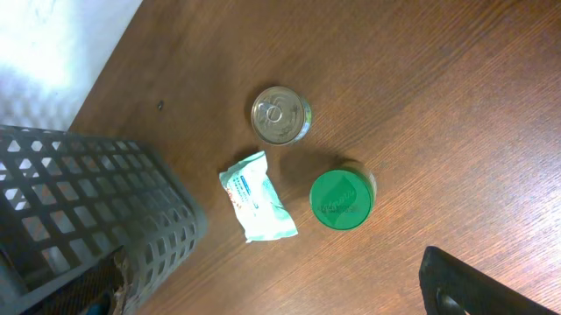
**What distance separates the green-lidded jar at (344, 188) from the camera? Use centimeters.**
29.6

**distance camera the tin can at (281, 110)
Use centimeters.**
36.7

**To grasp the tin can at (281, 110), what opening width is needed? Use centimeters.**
7.9

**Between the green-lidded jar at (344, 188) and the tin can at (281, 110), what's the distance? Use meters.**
0.133

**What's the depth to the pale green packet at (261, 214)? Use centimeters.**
38.4

